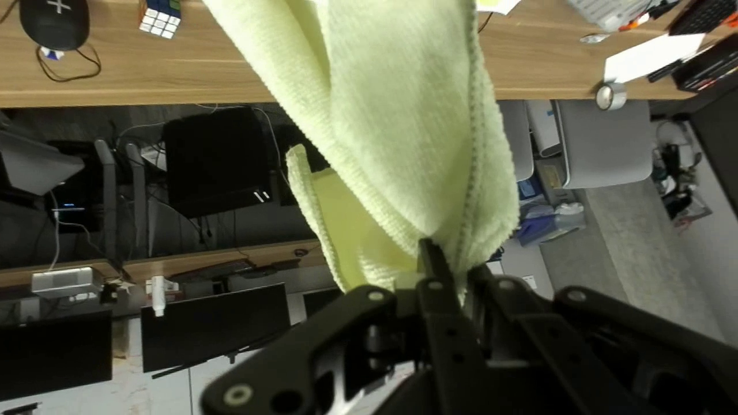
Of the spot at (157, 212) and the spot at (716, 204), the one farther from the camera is the spot at (716, 204).
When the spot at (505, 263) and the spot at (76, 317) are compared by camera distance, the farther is the spot at (505, 263).
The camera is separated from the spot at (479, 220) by 0.16 m.
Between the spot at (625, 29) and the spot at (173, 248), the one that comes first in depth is the spot at (625, 29).
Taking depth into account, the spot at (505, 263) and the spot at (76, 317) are 2.87 m apart.
